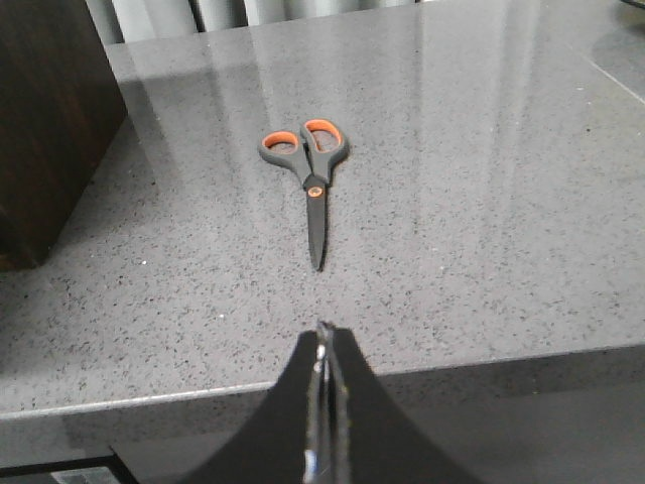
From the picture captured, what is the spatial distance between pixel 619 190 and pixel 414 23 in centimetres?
41.8

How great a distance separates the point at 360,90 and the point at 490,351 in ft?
1.145

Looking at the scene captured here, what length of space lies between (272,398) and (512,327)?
0.220 meters

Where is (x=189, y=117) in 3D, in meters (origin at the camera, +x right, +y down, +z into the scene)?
(-0.145, -0.121, 0.525)

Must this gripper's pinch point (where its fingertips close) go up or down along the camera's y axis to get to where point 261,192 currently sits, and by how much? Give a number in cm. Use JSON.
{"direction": "up", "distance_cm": 6.4}

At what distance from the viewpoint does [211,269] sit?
1.099 ft

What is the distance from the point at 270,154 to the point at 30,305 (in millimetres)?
212

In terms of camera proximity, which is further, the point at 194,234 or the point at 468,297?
the point at 194,234

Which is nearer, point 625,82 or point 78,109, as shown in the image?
point 78,109

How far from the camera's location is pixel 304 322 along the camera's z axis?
0.291 meters

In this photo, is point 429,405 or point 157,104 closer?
point 429,405

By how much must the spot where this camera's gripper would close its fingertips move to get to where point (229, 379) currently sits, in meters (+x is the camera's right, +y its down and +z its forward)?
(-0.053, 0.048, 0.149)

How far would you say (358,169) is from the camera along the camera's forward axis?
41.1 cm

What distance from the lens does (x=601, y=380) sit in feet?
0.884

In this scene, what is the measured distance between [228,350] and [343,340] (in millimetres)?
190

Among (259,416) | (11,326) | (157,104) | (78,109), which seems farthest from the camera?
(157,104)

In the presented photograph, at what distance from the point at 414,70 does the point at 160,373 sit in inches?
16.85

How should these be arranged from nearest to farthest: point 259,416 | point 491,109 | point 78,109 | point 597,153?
point 259,416, point 597,153, point 78,109, point 491,109

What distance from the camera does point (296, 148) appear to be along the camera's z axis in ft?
1.398

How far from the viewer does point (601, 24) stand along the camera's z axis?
0.594m

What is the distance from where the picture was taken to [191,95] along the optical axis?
571mm

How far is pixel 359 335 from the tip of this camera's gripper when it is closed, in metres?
0.165

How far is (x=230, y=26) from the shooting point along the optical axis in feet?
2.461

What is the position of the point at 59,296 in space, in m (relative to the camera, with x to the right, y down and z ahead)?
(-0.177, 0.043, 0.330)

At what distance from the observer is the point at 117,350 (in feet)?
0.951

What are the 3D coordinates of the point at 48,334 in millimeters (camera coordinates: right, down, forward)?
(-171, 63, 306)

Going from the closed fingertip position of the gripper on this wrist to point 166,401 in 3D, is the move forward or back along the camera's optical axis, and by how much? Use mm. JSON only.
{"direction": "forward", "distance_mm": 145}
